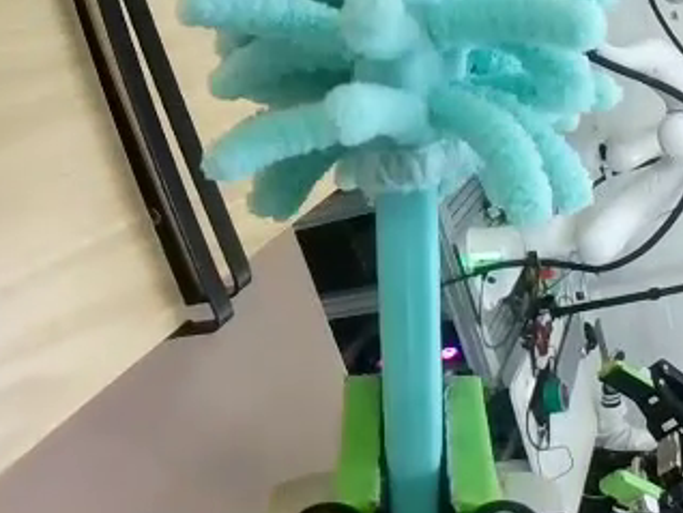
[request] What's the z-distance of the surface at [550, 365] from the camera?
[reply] Its depth is about 218.6 cm.
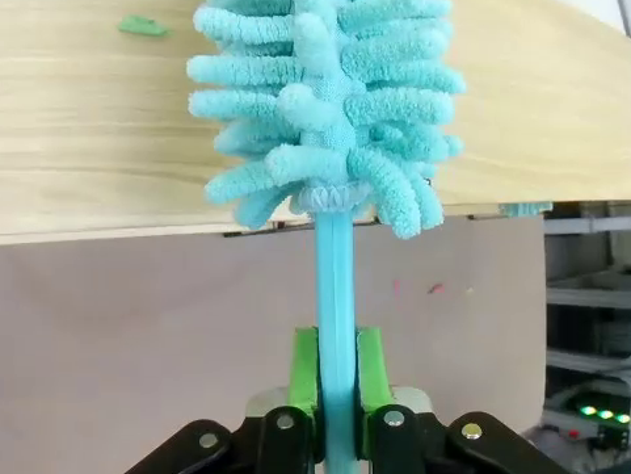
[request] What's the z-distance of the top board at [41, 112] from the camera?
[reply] Its depth is about 19.1 cm.
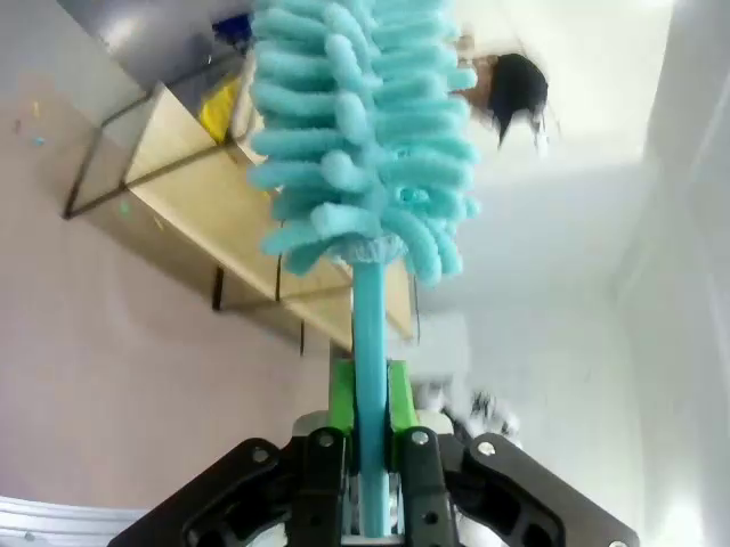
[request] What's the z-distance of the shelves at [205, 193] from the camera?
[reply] Its depth is about 63.4 cm.
